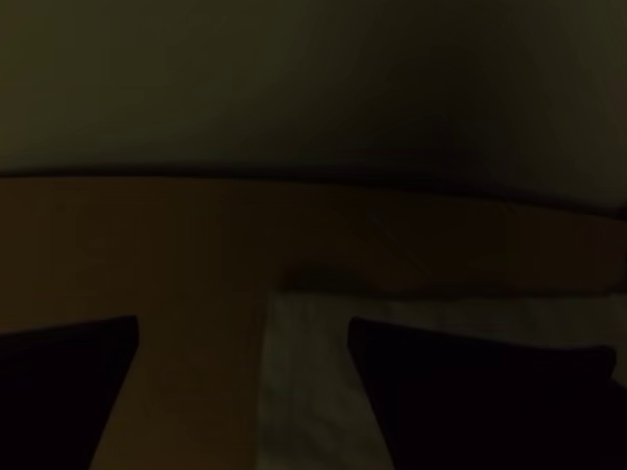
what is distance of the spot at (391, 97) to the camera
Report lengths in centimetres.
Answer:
I'd say 21.9cm.
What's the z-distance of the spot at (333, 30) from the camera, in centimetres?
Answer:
I'd say 17.5cm.
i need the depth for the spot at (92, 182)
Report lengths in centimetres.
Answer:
22.3cm, roughly.
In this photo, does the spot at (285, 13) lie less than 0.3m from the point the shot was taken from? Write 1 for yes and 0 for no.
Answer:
1
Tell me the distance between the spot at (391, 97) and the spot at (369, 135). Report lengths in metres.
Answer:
They're about 0.036m apart.
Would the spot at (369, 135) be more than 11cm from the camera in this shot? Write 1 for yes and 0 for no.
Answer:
1
